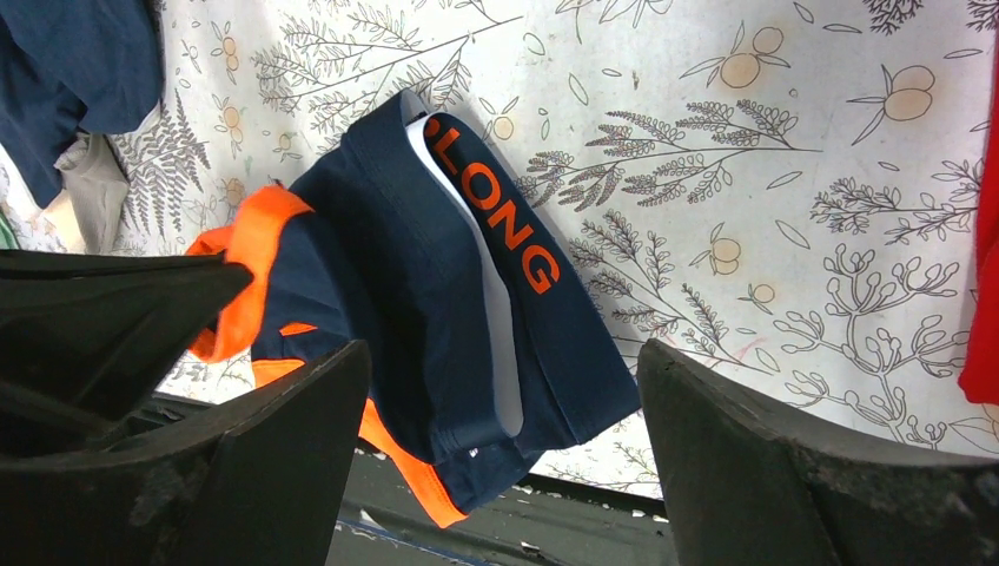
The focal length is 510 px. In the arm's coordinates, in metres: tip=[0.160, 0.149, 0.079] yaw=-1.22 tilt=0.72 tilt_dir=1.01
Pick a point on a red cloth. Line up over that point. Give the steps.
Red cloth: at (976, 388)
Going straight down, the gripper lands at: (581, 288)
Offset right in the image ≈ 0.125 m
Offset up in the image ≈ -0.013 m
Image right, in the arm's axes = (cos(yaw), sin(yaw)) = (cos(-1.22), sin(-1.22)) = (0.344, -0.939)
Image up, in the arm's axes = (-sin(yaw), cos(yaw)) = (0.939, 0.344)
Move = offset right · image right + offset up · image up = 0.125 · (0.344, -0.939) + (-0.013) · (0.939, 0.344) = (0.031, -0.122) m
Goal = tip + move = (0.160, 0.149) + (0.031, -0.122) = (0.191, 0.027) m
Length of the move = √(0.031² + (-0.122)²) = 0.126 m
Lined up before the move (within 0.02 m)? 0.126 ≥ 0.02, so no
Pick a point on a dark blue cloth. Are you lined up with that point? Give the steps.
Dark blue cloth: at (81, 67)
Going straight down, the gripper lands at: (581, 288)
Offset right in the image ≈ -0.315 m
Offset up in the image ≈ 0.097 m
Image right, in the arm's axes = (cos(yaw), sin(yaw)) = (cos(-1.22), sin(-1.22)) = (0.344, -0.939)
Image up, in the arm's axes = (-sin(yaw), cos(yaw)) = (0.939, 0.344)
Move = offset right · image right + offset up · image up = -0.315 · (0.344, -0.939) + 0.097 · (0.939, 0.344) = (-0.017, 0.329) m
Goal = tip + move = (0.160, 0.149) + (-0.017, 0.329) = (0.143, 0.478) m
Length of the move = √((-0.017)² + 0.329²) = 0.329 m
Lined up (within 0.02 m)? 0.329 ≥ 0.02, so no
